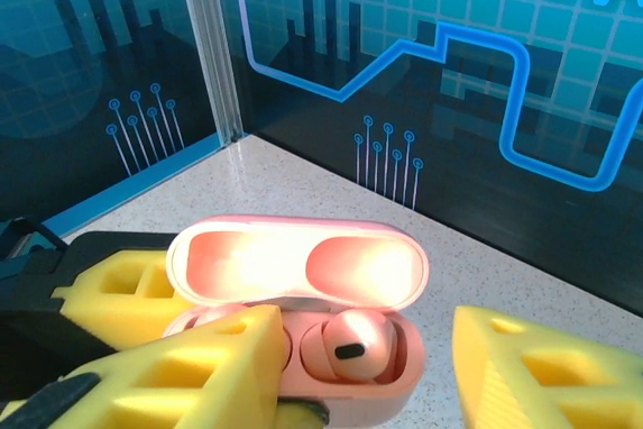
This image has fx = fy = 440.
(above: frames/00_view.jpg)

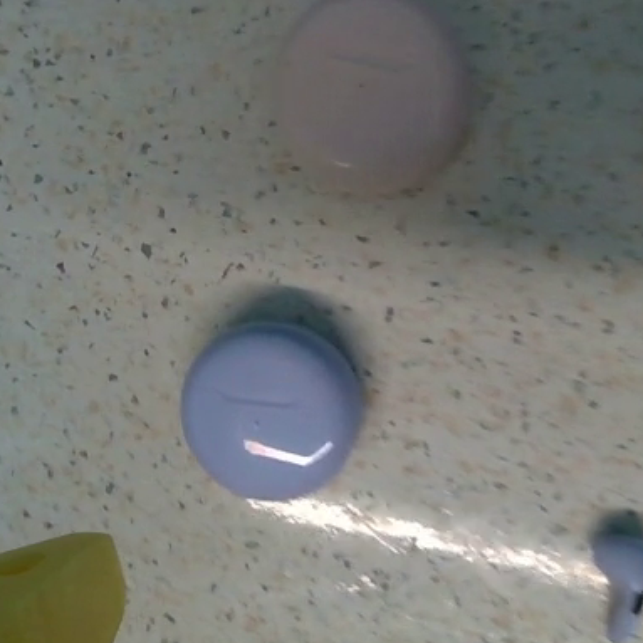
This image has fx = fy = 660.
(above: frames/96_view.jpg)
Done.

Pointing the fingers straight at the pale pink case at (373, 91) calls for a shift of 1.0 centimetres left and 5.2 centimetres up.
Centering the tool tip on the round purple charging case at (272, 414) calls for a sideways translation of 3.7 centimetres left.
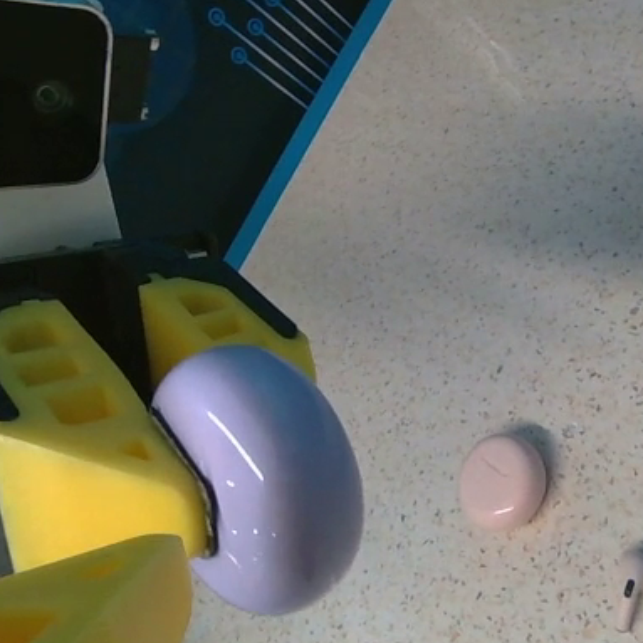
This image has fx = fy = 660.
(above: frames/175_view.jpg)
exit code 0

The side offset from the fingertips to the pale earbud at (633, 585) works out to 9.1 centimetres right.
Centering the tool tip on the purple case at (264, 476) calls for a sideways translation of 2.4 centimetres left.
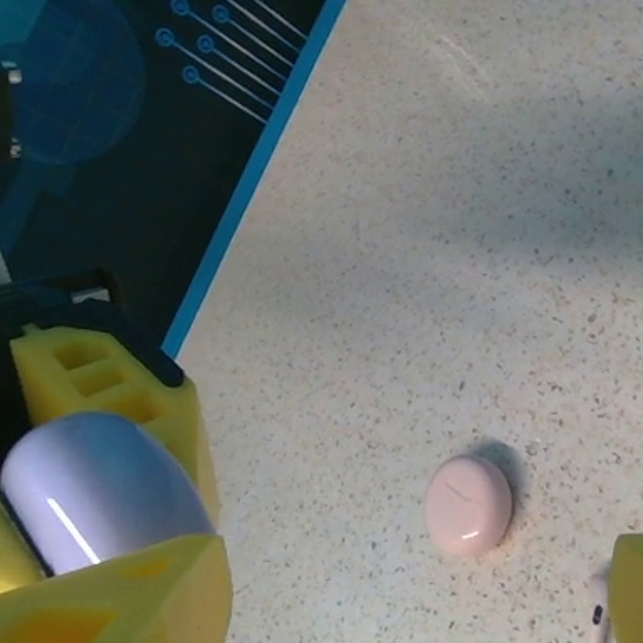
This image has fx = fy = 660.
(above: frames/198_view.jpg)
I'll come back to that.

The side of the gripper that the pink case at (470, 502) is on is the right.
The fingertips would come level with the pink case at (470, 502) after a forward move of 17.6 centimetres.
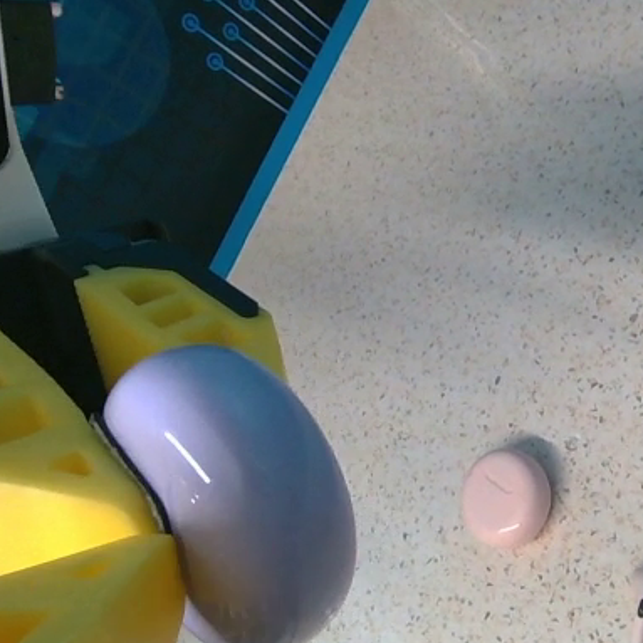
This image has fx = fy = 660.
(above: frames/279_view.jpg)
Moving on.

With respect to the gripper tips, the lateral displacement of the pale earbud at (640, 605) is 9.1 centimetres right.
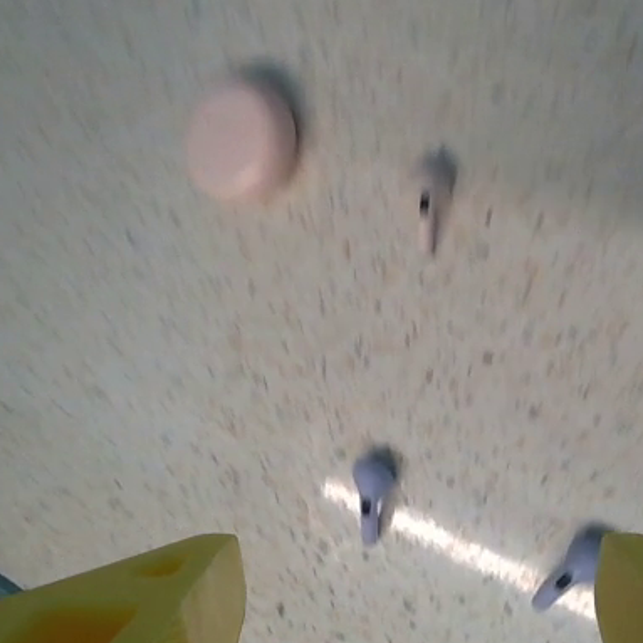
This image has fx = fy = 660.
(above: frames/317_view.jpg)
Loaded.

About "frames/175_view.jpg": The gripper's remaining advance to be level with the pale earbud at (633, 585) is 12.6 centimetres.
